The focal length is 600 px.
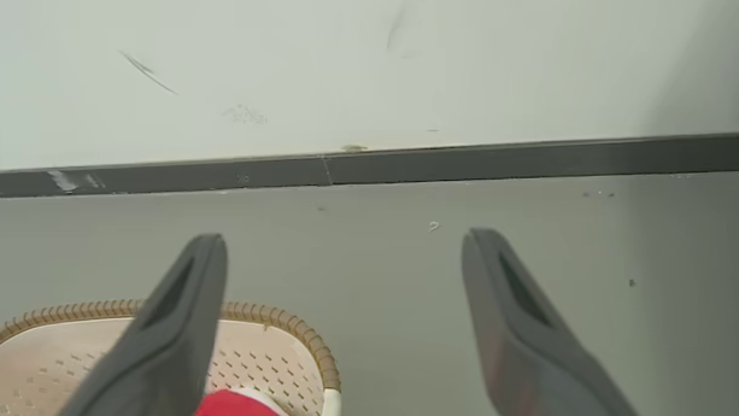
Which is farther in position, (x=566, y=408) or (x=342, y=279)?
(x=342, y=279)

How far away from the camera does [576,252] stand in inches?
21.96

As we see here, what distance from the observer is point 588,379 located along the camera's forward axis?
77 mm

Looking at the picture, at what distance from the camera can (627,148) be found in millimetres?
578

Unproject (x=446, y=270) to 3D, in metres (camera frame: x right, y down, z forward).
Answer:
(0.072, 0.059, 0.568)

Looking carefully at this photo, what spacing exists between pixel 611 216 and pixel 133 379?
563 mm

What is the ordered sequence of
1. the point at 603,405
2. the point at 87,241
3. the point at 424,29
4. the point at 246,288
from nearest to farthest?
the point at 603,405 < the point at 424,29 < the point at 246,288 < the point at 87,241

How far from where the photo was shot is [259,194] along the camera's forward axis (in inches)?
26.72

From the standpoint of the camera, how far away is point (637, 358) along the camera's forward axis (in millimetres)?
482

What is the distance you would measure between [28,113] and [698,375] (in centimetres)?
70.2

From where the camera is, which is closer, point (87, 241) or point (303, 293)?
point (303, 293)

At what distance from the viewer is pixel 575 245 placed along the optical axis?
56.2 cm

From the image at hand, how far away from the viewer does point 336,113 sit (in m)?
0.59

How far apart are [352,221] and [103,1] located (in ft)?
1.04

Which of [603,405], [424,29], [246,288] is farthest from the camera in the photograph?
[246,288]

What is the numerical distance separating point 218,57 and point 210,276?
0.50 meters

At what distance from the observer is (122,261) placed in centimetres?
64.8

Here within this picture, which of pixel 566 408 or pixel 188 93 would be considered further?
pixel 188 93

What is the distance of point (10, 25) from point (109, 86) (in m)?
0.11

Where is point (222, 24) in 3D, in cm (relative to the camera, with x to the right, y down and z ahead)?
(-13.2, -16.5, 52.9)

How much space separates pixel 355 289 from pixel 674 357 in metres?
0.27

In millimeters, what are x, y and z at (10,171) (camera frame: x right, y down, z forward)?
(-466, -48, 733)

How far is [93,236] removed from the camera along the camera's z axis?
68.5 cm
